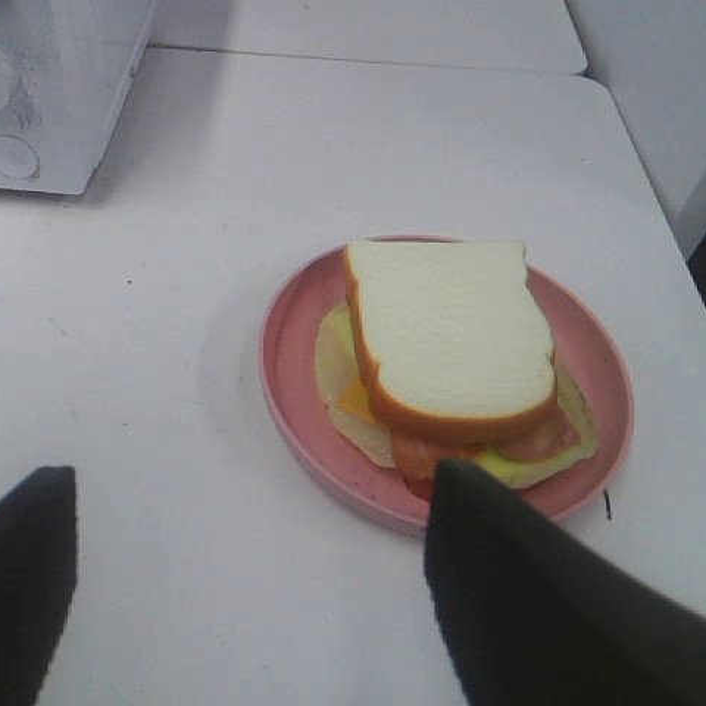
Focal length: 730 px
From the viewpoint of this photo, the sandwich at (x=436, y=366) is fifteen inches away.
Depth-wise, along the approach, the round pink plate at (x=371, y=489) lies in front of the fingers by nine inches.
